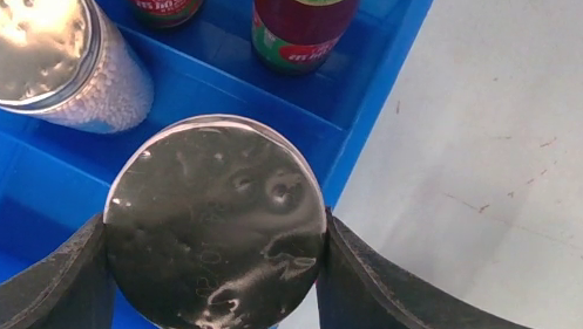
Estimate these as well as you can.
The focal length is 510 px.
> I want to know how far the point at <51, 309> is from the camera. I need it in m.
Approximately 0.075 meters.
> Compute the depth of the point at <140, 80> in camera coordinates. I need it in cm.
Approximately 27.0 centimeters.
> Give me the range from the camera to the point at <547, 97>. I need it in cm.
Approximately 36.3 centimeters.
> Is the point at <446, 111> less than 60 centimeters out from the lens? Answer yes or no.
Yes.
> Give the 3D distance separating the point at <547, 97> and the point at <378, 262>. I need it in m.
Approximately 0.304 meters.
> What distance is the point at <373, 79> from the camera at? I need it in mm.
Approximately 265 millimeters.
